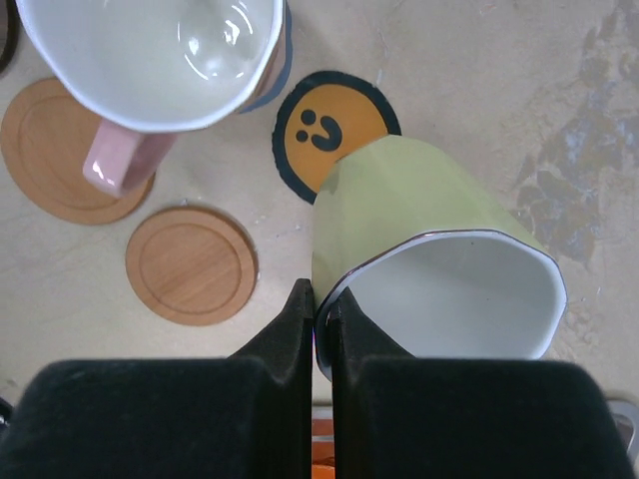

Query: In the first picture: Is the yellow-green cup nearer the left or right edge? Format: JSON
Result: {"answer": "right"}
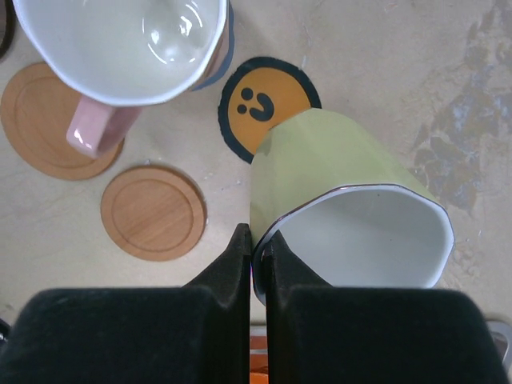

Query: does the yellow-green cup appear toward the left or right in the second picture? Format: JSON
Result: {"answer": "right"}
